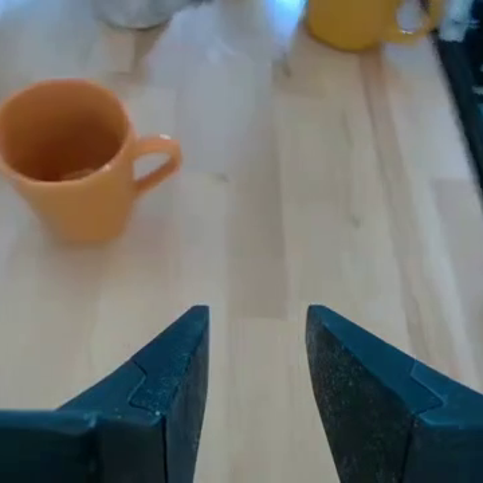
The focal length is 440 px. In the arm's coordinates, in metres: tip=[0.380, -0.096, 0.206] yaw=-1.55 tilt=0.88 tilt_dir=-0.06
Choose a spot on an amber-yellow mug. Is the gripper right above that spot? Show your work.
Amber-yellow mug: at (353, 24)
Spot straight below the gripper: (201, 433)
Offset right in the image ~ 0.144 m
Offset up in the image ~ 0.382 m
Image right, in the arm's axes = (cos(yaw), sin(yaw)) = (cos(-1.55), sin(-1.55)) = (0.021, -1.000)
Image up, in the arm's axes = (-sin(yaw), cos(yaw)) = (1.000, 0.021)
Move = offset right * image right + offset up * image up = 0.144 * (0.021, -1.000) + 0.382 * (1.000, 0.021) = (0.385, -0.136) m
Goal = tip + move = (0.380, -0.096) + (0.385, -0.136) = (0.765, -0.232) m
Distance to move = sqrt(0.385**2 + (-0.136)**2) = 0.408 m
Lined up (within 0.02 m)? 0.408 >= 0.02, so no
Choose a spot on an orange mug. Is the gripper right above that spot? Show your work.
Orange mug: at (67, 148)
Spot straight below the gripper: (201, 433)
Offset right in the image ~ -0.110 m
Offset up in the image ~ 0.192 m
Image right, in the arm's axes = (cos(yaw), sin(yaw)) = (cos(-1.55), sin(-1.55)) = (0.021, -1.000)
Image up, in the arm's axes = (-sin(yaw), cos(yaw)) = (1.000, 0.021)
Move = offset right * image right + offset up * image up = -0.110 * (0.021, -1.000) + 0.192 * (1.000, 0.021) = (0.190, 0.114) m
Goal = tip + move = (0.380, -0.096) + (0.190, 0.114) = (0.570, 0.018) m
Distance to move = sqrt(0.190**2 + 0.114**2) = 0.222 m
Lined up (within 0.02 m)? 0.222 >= 0.02, so no
